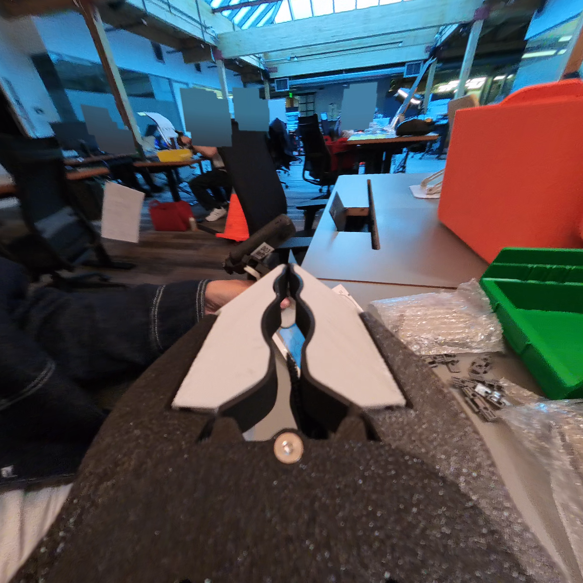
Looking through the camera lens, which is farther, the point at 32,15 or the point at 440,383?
the point at 32,15

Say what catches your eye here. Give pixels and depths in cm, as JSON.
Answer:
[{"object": "green bin", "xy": [542, 316], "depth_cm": 37.8}, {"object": "orange panel", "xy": [517, 163], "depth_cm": 40.5}]

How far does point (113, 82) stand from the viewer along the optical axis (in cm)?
457.5

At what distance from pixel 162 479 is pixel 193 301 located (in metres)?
0.32

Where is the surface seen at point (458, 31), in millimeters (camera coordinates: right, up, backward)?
(3325, 5170, -4857)

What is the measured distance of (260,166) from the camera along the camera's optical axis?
41.56 inches

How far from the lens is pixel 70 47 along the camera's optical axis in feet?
15.41

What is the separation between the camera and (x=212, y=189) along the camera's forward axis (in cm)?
315.8

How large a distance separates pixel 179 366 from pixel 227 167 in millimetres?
894

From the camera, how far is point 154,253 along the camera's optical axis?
2434 mm

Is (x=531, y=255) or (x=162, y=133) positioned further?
(x=162, y=133)

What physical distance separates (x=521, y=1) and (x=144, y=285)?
7.96m

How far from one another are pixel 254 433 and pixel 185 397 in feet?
0.76

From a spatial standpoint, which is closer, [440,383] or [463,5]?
[440,383]

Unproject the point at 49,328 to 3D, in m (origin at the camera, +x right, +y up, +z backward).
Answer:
(-0.315, -0.048, -0.318)

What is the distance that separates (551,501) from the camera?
0.665 feet

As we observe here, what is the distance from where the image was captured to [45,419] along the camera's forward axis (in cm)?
26.4

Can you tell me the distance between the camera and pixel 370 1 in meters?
4.92
